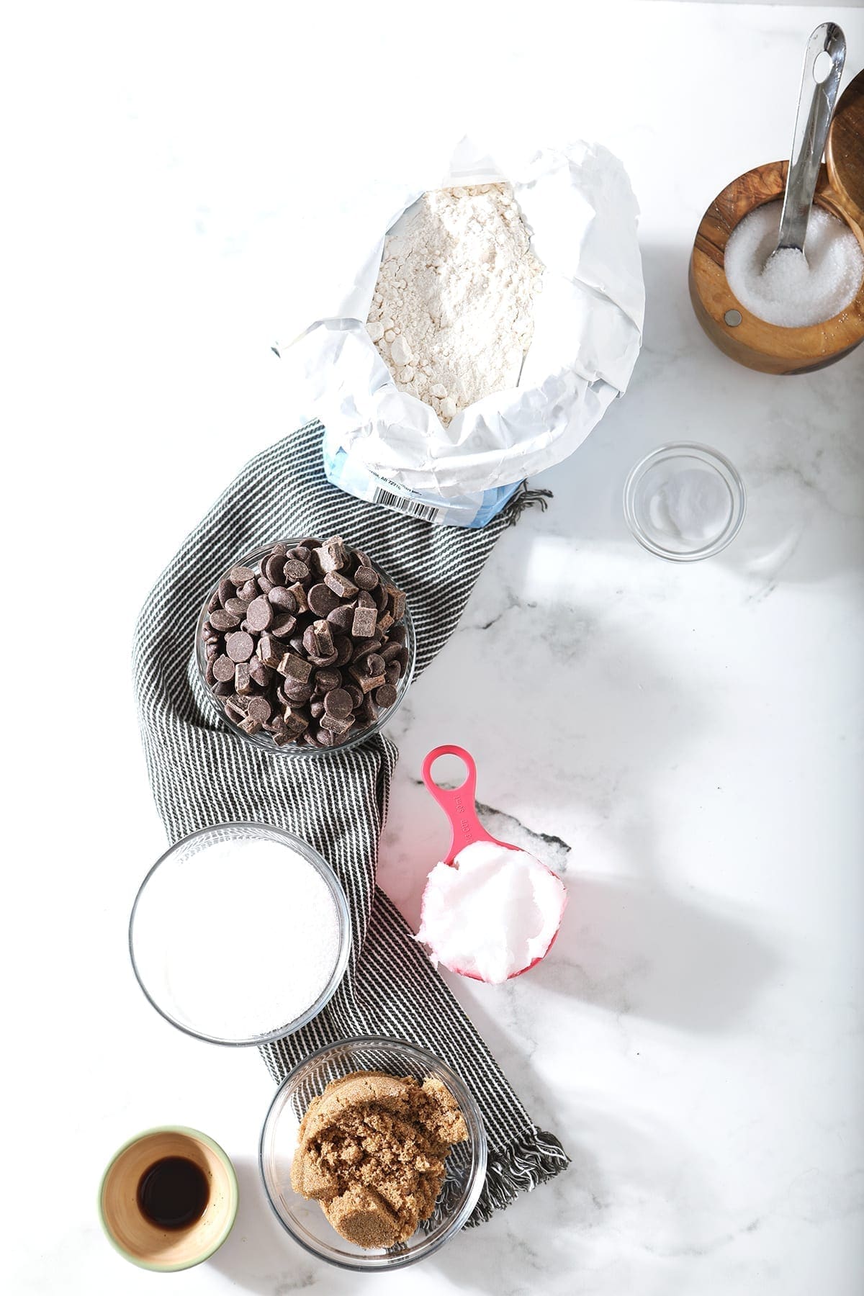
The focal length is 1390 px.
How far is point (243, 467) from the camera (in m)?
0.725
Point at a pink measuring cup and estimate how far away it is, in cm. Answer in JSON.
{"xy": [466, 824], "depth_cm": 70.3}
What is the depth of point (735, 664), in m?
0.737
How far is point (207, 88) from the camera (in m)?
0.741
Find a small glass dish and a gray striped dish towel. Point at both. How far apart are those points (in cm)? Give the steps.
Small glass dish: at (311, 1212), depth ≈ 67.5 cm
Gray striped dish towel: at (328, 779), depth ≈ 69.9 cm
Offset in the image plane ≈ 20.8 cm
Depth offset = 69.9 − 67.5 = 2.4 cm
Total distance = √(offset in the image plane² + depth offset²) = √(20.8² + 2.4²) = 20.9 cm
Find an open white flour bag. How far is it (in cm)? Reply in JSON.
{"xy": [552, 362], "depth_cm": 64.2}
